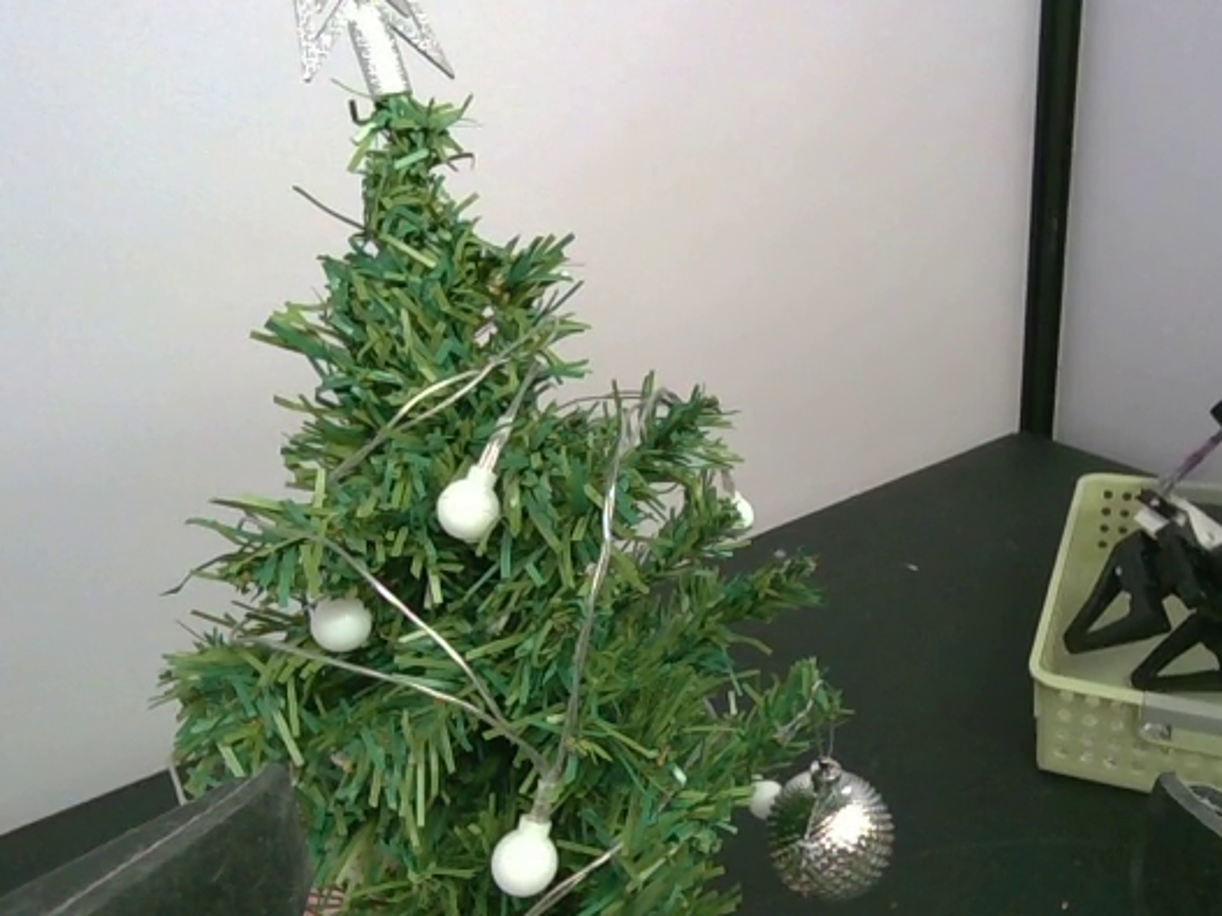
A grasp on the silver glitter ball requires a jaw opening of about 45 mm.
The white bead near (339, 624) lies at a distance from the silver glitter ball near (831, 824) of about 184 mm.
The camera depth at the white bead near (339, 624) is 233 mm.
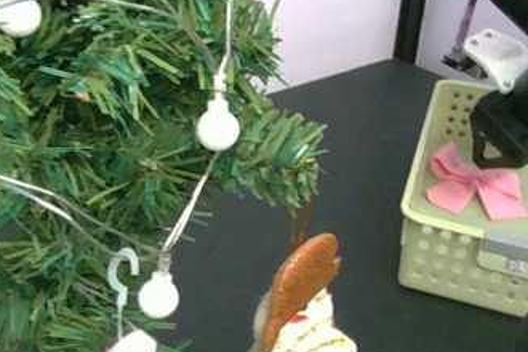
A grasp on the white bead near (159, 295) requires a jaw opening of about 15 mm.
The pink felt bow near (496, 186) lies at a distance from the white bead near (159, 295) of about 525 mm.
The camera depth at the pink felt bow near (496, 186) is 658 mm.
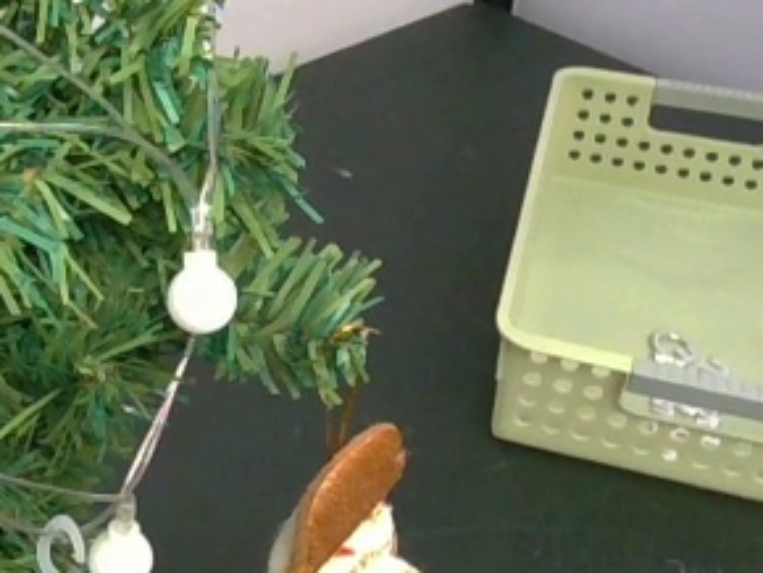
The pale yellow perforated basket near (724, 324) lies at a distance from the white bead near (203, 293) of about 492 mm.
The camera depth at the white bead near (203, 293) is 225 mm.
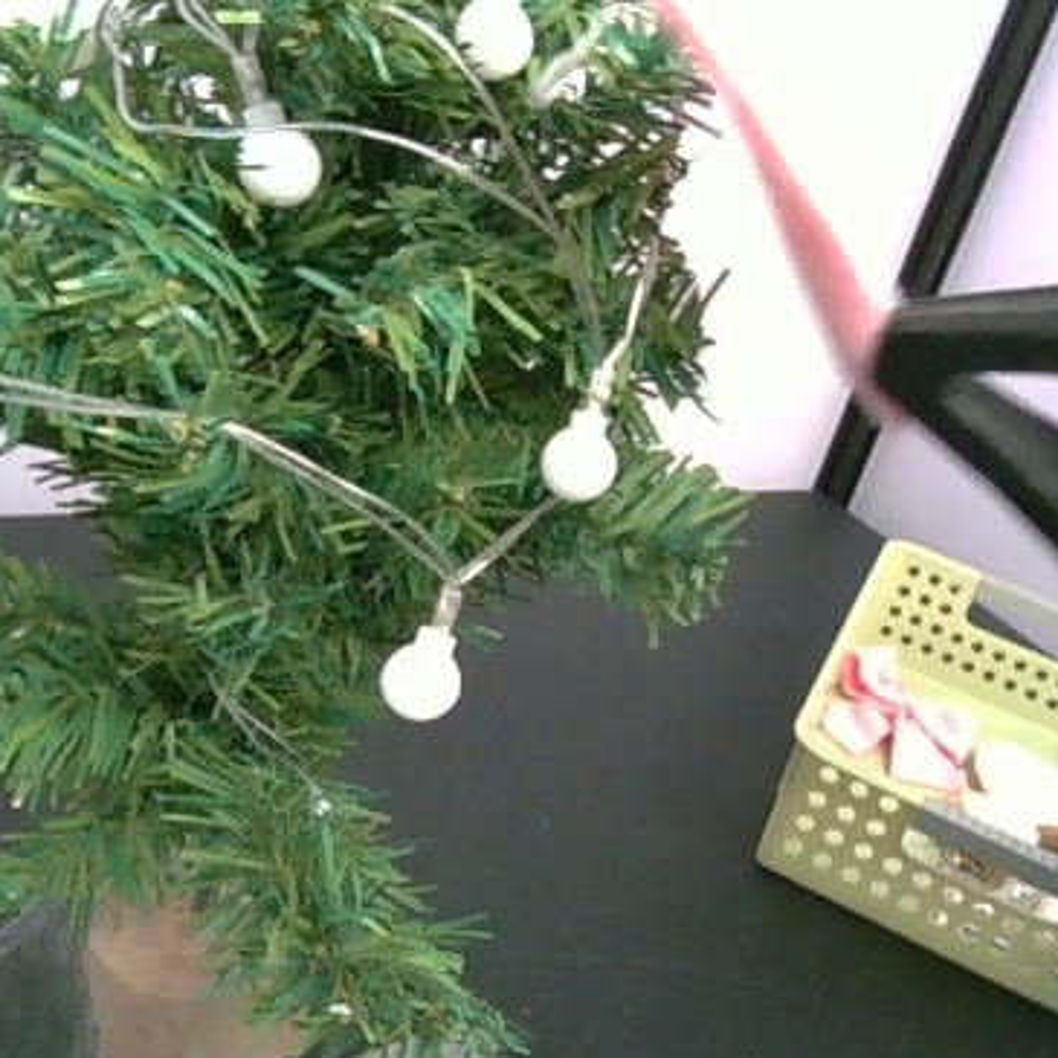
The ornament near (421, 679) lies at a distance from the pink bow near (873, 711) of about 519 mm.
The camera depth at the pink bow near (873, 711) is 697 mm.
